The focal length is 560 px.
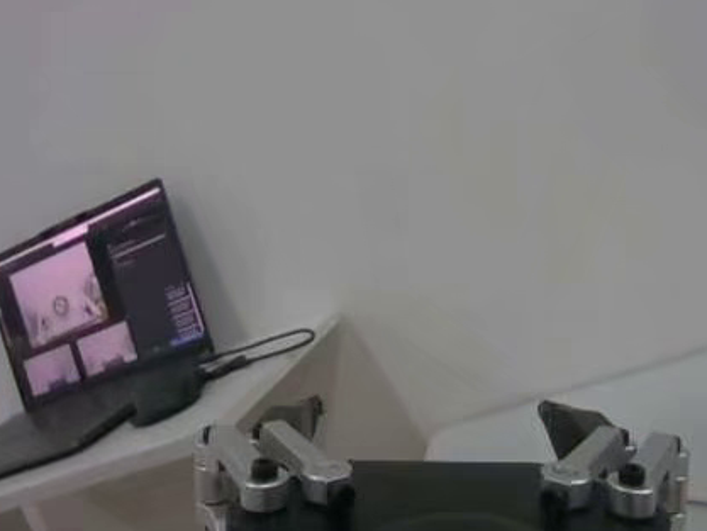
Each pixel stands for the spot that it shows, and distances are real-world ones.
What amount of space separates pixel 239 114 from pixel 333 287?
0.27m

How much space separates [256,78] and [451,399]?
50.6 cm

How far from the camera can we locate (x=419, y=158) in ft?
2.33

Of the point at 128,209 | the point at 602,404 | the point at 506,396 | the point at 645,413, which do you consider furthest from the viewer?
the point at 128,209

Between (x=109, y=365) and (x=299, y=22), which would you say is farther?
(x=109, y=365)

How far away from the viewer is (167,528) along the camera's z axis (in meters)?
0.95

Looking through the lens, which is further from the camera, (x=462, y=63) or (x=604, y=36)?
(x=462, y=63)

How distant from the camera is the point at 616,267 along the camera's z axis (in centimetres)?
65.1

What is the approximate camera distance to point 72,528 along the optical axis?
3.306 feet

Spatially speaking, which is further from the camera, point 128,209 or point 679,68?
point 128,209

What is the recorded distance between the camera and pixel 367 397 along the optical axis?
2.617ft

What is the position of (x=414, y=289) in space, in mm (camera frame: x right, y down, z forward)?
(83, 32, 744)

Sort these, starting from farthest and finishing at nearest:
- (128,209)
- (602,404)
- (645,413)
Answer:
(128,209), (602,404), (645,413)

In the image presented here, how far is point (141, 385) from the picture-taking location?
0.60m

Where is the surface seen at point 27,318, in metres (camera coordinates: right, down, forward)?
(-0.514, 0.084, 0.938)

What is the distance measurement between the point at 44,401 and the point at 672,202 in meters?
0.96

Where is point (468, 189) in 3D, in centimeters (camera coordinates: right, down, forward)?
(14.6, -9.6, 69.5)

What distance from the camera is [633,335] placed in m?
0.66

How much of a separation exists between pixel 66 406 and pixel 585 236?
0.75 meters

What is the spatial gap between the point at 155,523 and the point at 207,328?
38.3 centimetres

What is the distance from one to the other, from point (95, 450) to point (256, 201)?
1.239 feet

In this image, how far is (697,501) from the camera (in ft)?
1.38

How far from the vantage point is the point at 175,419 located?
1.773 ft
